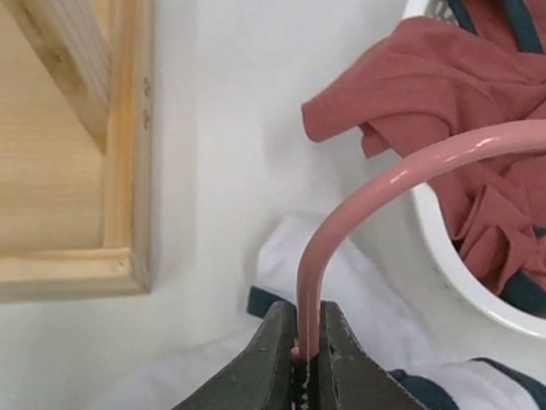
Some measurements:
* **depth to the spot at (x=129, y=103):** 347 millimeters
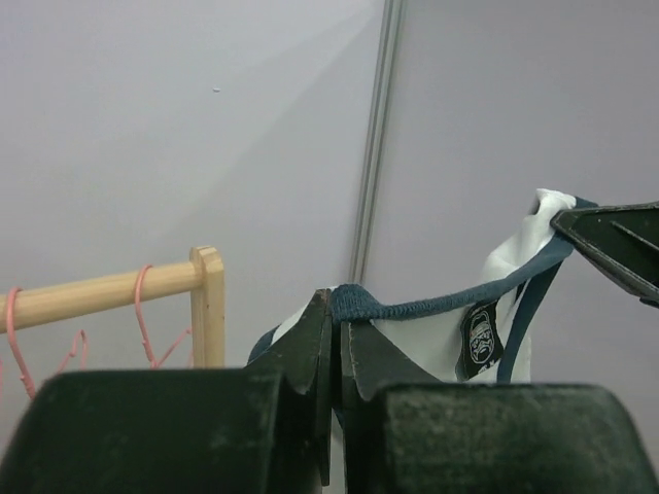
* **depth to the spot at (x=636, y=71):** 526 millimeters
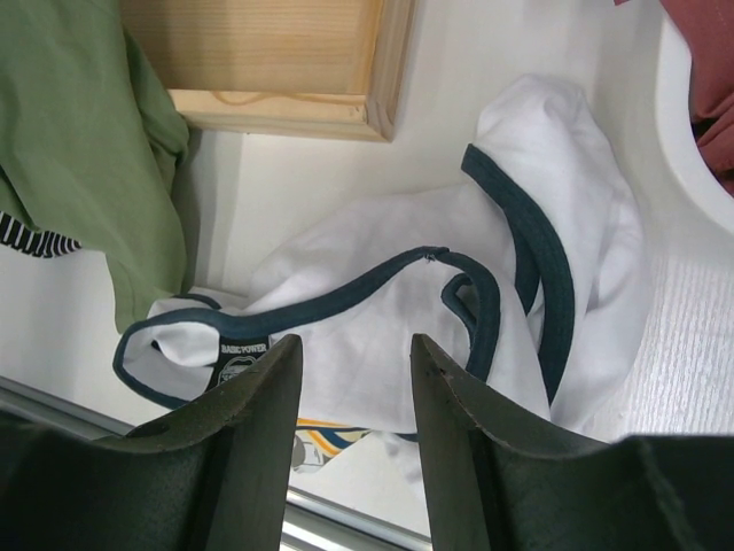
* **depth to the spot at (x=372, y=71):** 276 millimeters
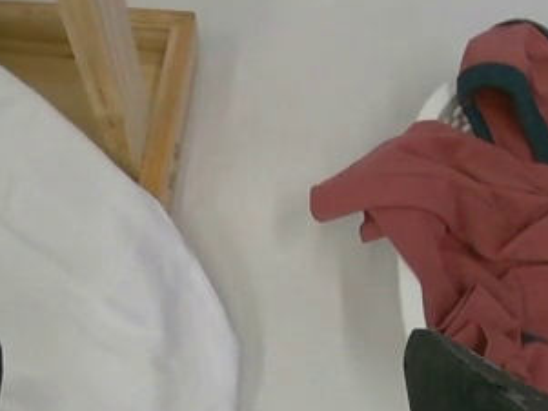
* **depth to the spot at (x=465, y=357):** 126 millimeters
